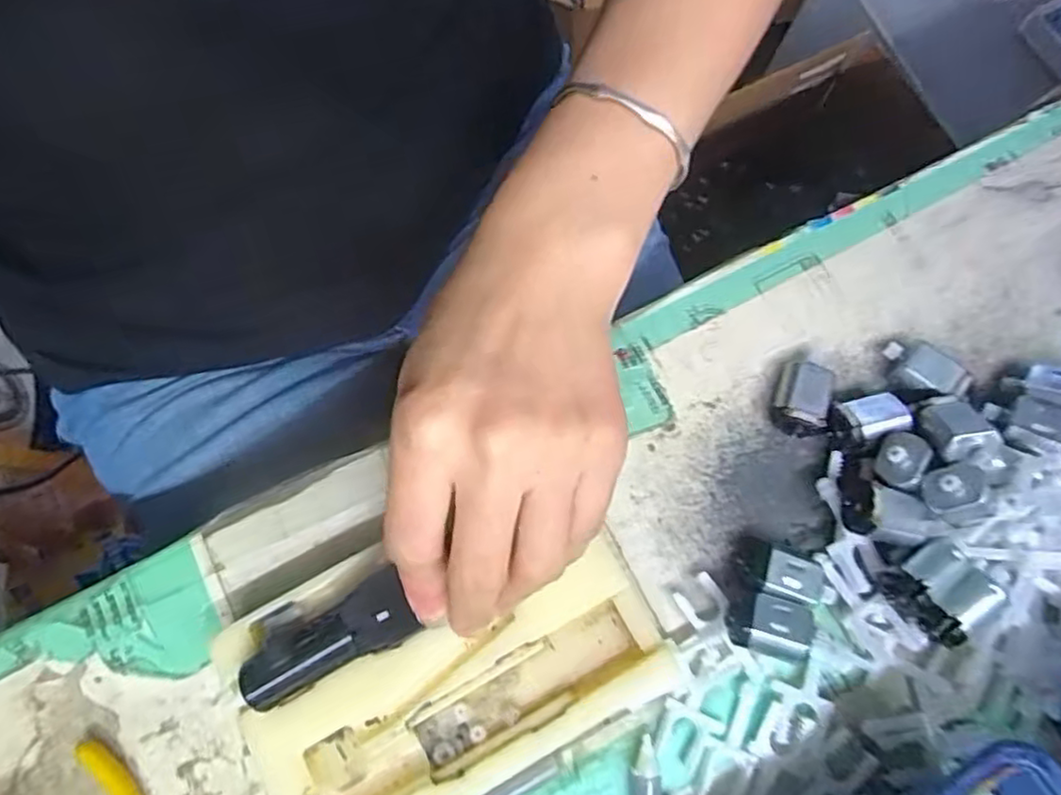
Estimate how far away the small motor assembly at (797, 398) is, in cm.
26.1
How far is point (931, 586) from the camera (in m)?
0.224
